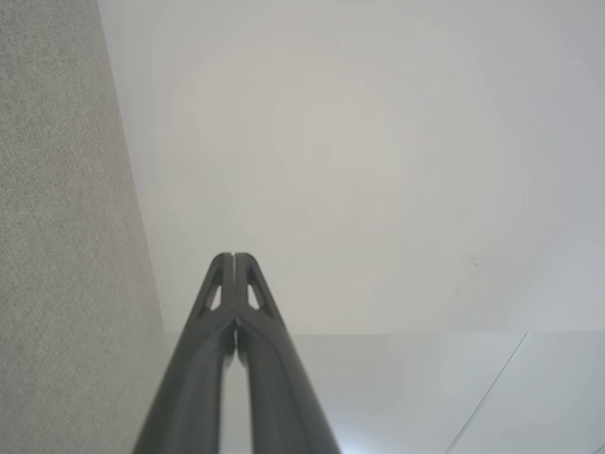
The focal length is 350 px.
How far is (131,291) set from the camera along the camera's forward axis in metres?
0.383

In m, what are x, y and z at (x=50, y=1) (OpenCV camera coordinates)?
(-0.179, -0.163, 0.219)

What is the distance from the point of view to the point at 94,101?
0.297 meters

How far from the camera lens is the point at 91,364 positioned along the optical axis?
0.876ft

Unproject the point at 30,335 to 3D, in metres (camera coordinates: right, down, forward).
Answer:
(-0.164, 0.067, 0.185)

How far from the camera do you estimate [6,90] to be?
0.167 meters

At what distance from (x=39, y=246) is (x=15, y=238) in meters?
0.024

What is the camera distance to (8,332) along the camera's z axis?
0.167 m

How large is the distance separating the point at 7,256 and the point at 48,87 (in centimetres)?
12.4

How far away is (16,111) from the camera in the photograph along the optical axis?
17.7 cm

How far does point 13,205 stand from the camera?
0.172m

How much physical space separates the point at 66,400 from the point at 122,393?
11.8cm

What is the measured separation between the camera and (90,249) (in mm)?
275

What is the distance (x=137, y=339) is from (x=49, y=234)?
23.8 centimetres

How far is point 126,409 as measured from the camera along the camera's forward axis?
0.344 meters

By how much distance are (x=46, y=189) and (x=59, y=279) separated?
0.064 meters

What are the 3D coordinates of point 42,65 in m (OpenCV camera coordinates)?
(-0.173, -0.109, 0.206)
